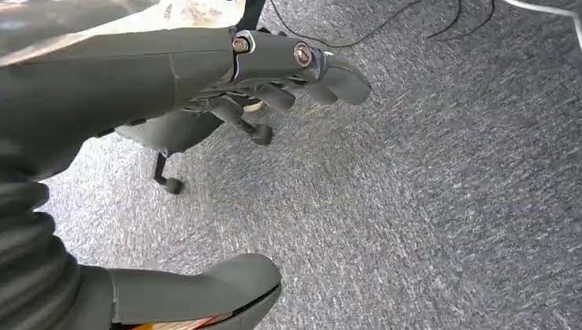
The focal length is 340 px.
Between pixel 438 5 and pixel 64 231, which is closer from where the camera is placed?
pixel 438 5

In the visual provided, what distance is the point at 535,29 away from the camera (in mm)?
668

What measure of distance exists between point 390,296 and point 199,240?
1.651 feet

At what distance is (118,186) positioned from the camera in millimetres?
1164

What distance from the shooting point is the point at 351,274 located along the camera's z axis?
636 mm

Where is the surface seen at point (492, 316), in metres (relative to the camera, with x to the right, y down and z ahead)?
(0.304, 0.229, 0.504)

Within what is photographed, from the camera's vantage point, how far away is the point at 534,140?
0.58 meters

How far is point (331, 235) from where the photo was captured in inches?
27.30

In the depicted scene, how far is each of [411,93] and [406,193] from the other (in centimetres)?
23.3

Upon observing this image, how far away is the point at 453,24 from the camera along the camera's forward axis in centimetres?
76.6

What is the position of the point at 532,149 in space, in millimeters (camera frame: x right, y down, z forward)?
(410, -26, 579)

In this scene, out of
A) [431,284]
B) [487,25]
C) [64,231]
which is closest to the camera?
[431,284]

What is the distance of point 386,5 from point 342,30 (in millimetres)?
124

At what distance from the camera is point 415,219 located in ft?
2.04

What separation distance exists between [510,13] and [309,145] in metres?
0.50

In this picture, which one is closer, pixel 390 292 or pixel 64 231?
pixel 390 292

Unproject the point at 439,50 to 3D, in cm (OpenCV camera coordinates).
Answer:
(32.7, -25.2, 75.5)

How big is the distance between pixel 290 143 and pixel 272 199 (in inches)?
6.03

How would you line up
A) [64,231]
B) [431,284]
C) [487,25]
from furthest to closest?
[64,231] > [487,25] > [431,284]

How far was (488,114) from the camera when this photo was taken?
0.64 meters

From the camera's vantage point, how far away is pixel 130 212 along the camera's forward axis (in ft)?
3.50

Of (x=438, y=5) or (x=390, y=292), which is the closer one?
(x=390, y=292)

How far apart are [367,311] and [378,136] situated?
35.9 cm
